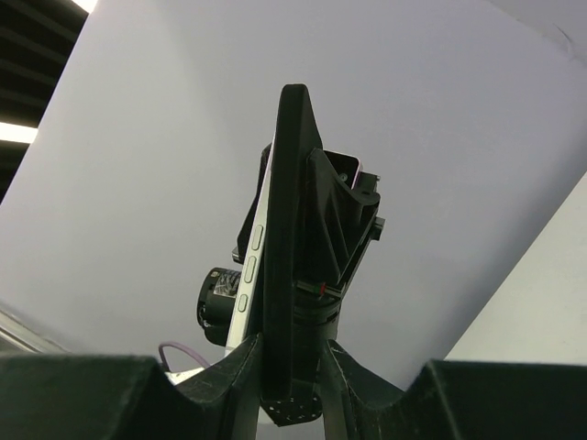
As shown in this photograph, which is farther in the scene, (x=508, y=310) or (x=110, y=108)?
(x=110, y=108)

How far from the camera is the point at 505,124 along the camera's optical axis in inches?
26.58

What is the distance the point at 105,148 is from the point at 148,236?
189 mm

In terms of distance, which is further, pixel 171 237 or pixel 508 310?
pixel 171 237

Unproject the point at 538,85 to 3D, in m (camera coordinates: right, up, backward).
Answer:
(0.459, 0.247, -0.662)

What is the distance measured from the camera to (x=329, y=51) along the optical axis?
663 millimetres

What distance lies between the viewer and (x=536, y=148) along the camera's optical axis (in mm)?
679

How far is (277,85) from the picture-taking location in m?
0.673

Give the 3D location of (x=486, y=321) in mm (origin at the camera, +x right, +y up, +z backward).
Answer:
(319, -168, -586)

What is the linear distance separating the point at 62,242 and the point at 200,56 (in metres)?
0.463

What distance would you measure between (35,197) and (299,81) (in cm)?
57.2

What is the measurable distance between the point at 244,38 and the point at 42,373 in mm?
719

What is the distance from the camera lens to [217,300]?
0.290 metres

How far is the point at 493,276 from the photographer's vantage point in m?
0.666

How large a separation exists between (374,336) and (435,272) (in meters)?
0.181

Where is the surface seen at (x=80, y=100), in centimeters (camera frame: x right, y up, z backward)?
(-40.5, 22.7, -68.5)

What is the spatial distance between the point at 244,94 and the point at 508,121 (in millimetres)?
500

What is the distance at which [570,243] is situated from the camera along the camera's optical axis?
1.681ft

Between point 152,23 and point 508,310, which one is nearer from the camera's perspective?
point 508,310

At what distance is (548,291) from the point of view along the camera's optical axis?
1.652 feet

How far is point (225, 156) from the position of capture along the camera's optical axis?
2.267ft
